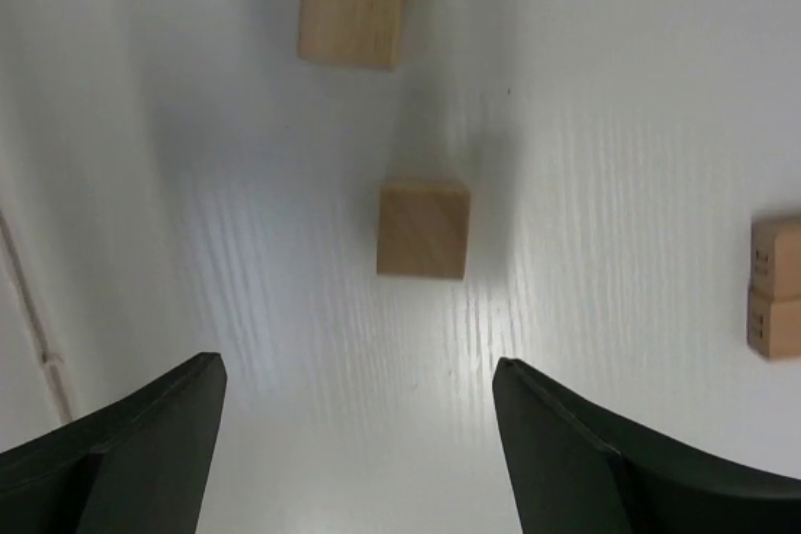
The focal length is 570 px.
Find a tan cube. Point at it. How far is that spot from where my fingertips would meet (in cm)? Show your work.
Where the fingertips would meet: at (353, 375), depth ~ 14.9 cm
Tan cube: at (423, 230), depth ~ 18.7 cm
Ahead = object depth - fingertip depth = 18.7 - 14.9 = 3.8 cm
Right of the fingertips ~ 2.2 cm
Down from the fingertips ~ -4.2 cm
Straight-line distance = sqrt(ahead**2 + right**2 + down**2) = sqrt(3.8**2 + 2.2**2 + (-4.2)**2) = 6.1 cm
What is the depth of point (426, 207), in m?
0.185
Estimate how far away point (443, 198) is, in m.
0.184
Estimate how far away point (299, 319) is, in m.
0.230
